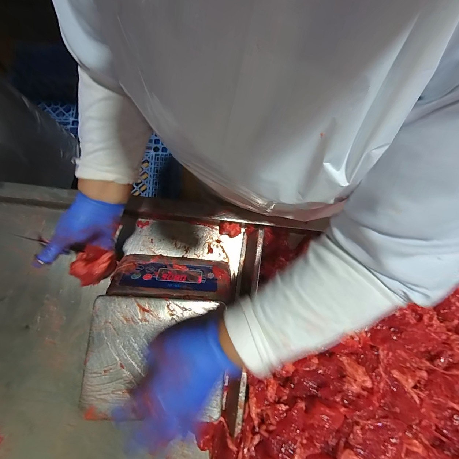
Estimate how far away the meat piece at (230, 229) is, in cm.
52.3
